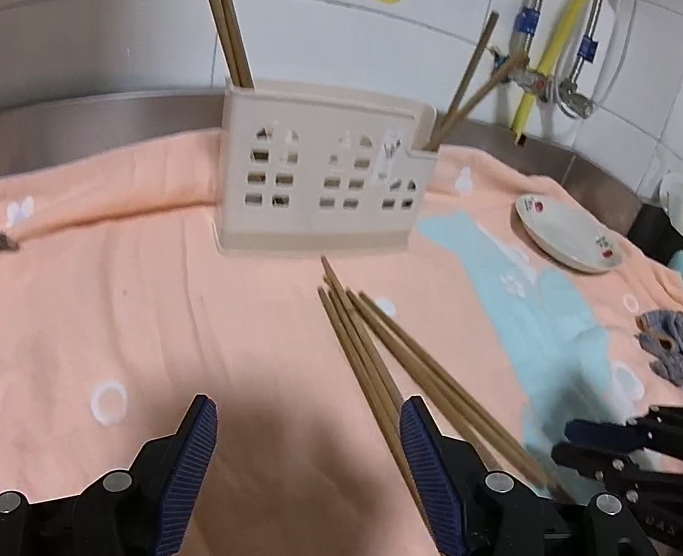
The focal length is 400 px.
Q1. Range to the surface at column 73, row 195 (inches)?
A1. approx. 11.9 in

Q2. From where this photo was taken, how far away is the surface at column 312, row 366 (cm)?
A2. approx. 25.5 cm

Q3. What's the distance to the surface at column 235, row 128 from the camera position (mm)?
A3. approx. 264 mm

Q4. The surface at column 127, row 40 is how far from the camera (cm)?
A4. approx. 28.5 cm

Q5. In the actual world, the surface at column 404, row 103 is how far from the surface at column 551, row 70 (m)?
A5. approx. 0.332 m

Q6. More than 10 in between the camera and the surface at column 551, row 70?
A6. yep

